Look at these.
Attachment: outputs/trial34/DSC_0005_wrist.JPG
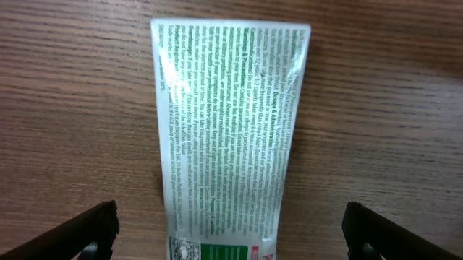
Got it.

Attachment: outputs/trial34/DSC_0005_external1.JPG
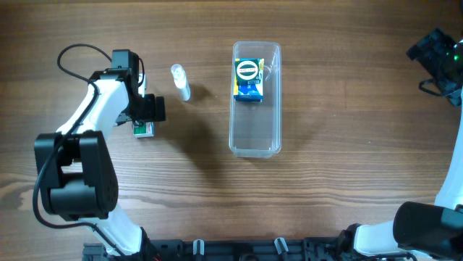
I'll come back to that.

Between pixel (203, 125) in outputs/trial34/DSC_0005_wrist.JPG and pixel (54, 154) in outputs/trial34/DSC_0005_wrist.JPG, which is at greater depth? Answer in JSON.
{"result": "pixel (54, 154) in outputs/trial34/DSC_0005_wrist.JPG"}
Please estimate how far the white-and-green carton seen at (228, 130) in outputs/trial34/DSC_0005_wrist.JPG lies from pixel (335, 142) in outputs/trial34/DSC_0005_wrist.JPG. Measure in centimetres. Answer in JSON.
{"result_cm": 6.0}
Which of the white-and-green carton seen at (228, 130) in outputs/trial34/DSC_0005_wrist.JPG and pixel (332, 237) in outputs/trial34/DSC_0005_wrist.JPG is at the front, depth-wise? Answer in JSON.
{"result": "white-and-green carton seen at (228, 130) in outputs/trial34/DSC_0005_wrist.JPG"}
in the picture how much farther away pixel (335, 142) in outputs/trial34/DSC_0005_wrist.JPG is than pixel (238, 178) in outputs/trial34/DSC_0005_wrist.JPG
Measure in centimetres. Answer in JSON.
{"result_cm": 2.5}
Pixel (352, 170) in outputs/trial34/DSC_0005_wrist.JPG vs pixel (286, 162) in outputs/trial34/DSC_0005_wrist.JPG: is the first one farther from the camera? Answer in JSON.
{"result": true}
